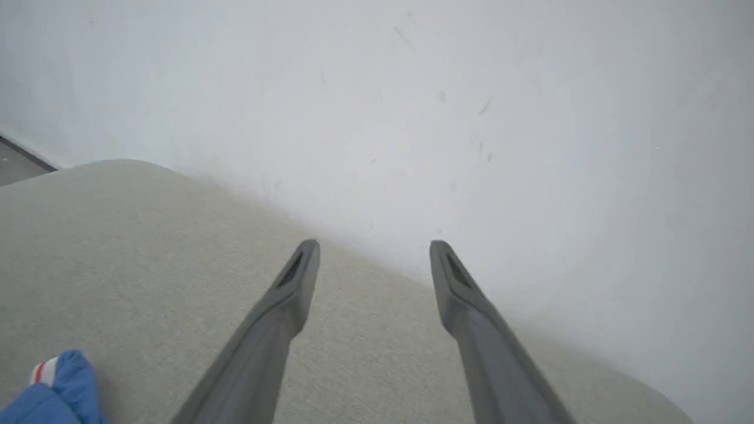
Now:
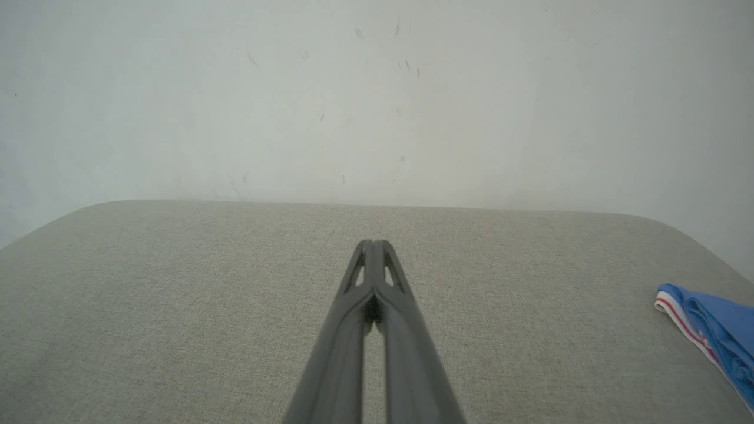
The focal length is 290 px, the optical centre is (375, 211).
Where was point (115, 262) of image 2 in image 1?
[110, 270]
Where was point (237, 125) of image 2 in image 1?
[286, 134]
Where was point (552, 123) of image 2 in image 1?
[615, 262]
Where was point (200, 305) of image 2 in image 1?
[169, 374]
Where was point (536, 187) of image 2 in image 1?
[570, 314]
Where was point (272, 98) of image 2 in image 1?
[329, 124]
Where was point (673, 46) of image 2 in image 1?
out of view
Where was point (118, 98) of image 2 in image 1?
[182, 65]
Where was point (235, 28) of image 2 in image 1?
[316, 44]
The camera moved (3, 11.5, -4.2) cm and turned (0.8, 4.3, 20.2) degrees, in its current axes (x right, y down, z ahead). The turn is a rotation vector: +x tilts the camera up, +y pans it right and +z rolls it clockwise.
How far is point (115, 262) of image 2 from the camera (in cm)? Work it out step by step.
Same point in image 1: (110, 270)
Lens distortion: too large to triangulate
Estimated depth ≈ 34.1 cm
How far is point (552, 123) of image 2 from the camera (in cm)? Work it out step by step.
Same point in image 1: (615, 262)
Lens distortion: small
With the camera's turn undone = (615, 262) rotated by (-0.8, -4.3, -20.2) degrees = (584, 185)
Disparity in y = 185 − 123 = 62 px
Pixels from centre = 185 − 211 = -26 px
Depth = (focal length × move down − pixels from centre × move ahead) ÷ disparity = (290 × 11.5 − (-26) × (-4.2)) ÷ 62 = (3335 − 109.2) ÷ 62 = 3225.8 ÷ 62 = 52.0 cm
